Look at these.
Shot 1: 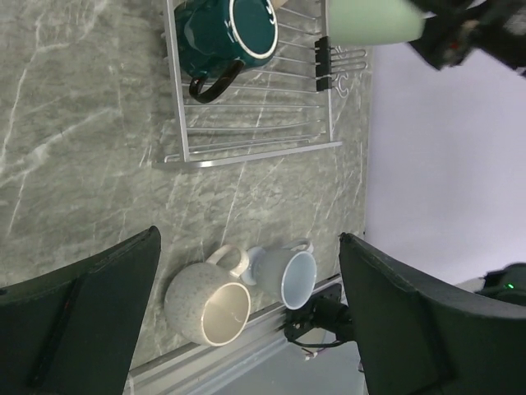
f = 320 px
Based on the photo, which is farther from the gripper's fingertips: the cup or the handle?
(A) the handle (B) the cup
(B)
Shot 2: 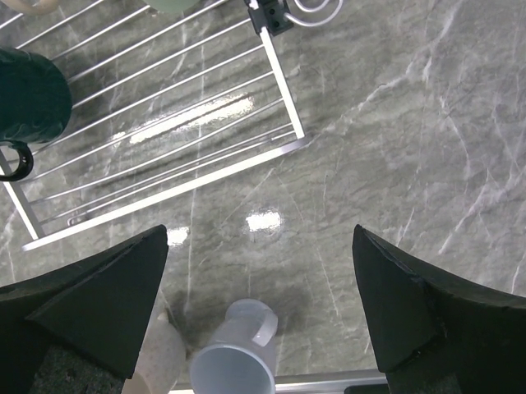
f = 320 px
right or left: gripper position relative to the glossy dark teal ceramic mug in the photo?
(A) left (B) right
(B)
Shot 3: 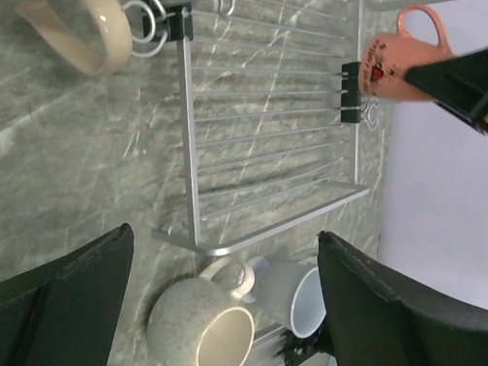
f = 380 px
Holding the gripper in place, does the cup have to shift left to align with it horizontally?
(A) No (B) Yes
(A)
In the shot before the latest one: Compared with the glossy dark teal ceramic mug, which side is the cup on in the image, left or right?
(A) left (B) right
(B)
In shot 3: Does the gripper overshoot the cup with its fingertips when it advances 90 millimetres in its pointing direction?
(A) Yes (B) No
(A)
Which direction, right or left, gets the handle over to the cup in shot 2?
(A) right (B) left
(A)
